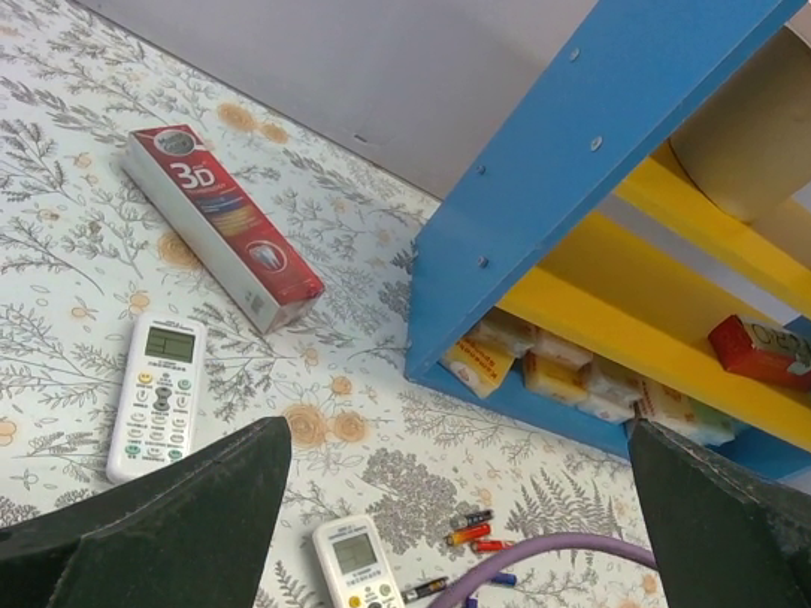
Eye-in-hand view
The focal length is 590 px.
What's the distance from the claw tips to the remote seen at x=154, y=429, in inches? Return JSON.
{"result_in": 12}

